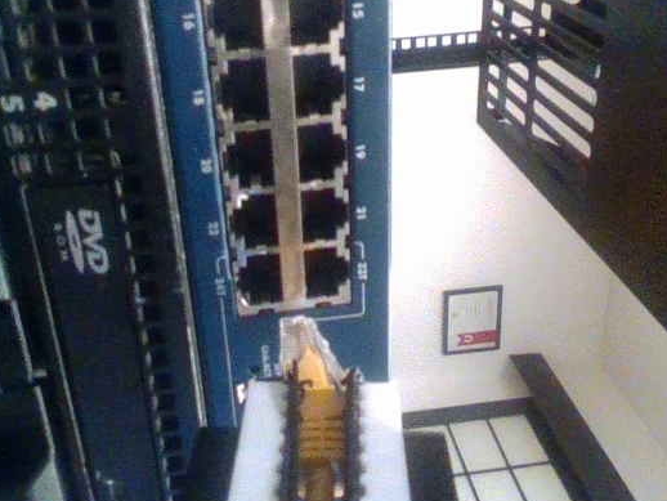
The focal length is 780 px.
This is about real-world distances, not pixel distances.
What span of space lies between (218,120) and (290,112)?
1.4 centimetres

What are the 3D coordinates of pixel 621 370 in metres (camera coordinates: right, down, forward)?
(1.527, 0.635, 4.217)

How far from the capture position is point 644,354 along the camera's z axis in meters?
3.92

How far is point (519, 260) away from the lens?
420.1cm

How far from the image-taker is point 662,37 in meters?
0.33

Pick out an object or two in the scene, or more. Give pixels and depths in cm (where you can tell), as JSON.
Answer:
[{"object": "blue switch", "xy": [186, 180], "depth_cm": 15.5}, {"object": "cable", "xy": [314, 417]}]

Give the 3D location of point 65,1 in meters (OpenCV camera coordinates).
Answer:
(-0.043, -0.040, 0.127)

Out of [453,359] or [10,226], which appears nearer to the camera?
[10,226]

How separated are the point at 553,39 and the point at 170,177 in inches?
14.32

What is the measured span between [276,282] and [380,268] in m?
0.02

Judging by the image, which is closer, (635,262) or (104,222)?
(104,222)

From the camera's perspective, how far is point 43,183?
0.460 ft

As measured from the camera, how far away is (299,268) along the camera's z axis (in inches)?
6.68

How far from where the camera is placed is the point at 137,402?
166 mm

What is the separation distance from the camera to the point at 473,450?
4.08m

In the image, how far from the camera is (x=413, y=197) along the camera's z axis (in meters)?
3.67

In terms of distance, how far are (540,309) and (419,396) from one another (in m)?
0.86

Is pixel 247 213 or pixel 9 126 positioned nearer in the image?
pixel 9 126
